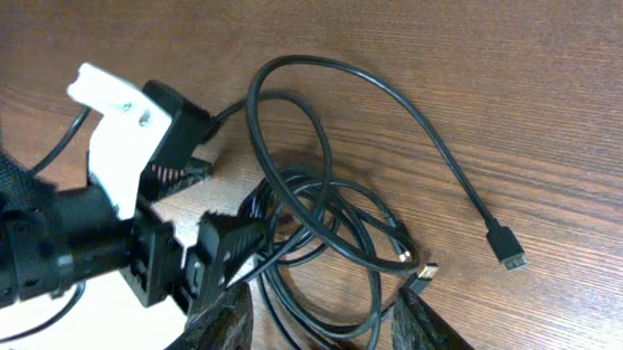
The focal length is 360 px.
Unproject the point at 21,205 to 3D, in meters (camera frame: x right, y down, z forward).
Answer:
(-0.148, 0.015, 0.190)

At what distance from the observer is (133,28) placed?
38.5 centimetres

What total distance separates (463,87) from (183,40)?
26.3cm

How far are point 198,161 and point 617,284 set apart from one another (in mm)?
322

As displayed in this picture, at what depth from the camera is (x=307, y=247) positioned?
1.002ft

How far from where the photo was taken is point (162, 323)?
0.38 meters

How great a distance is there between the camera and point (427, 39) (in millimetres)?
260

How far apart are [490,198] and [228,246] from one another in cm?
17.8

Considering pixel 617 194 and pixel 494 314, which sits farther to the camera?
pixel 494 314

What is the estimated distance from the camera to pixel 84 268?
0.678 ft

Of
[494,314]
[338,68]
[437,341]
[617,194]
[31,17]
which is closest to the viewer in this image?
[437,341]

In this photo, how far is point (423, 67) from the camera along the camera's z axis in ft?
0.86

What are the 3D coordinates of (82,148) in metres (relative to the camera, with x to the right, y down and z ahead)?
(-0.262, -0.031, 0.423)

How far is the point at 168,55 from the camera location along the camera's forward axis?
1.198ft

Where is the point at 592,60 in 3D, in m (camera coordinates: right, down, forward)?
(0.176, -0.072, 0.218)

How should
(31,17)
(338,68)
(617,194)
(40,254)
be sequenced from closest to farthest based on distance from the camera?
(40,254)
(617,194)
(338,68)
(31,17)

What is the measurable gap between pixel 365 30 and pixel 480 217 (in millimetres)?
164

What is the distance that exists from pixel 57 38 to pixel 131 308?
0.33 meters

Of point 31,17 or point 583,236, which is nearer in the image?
point 583,236

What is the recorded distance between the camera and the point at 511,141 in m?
0.24

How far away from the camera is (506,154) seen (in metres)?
0.24

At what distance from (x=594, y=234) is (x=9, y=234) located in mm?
329

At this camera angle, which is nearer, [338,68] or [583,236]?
[583,236]
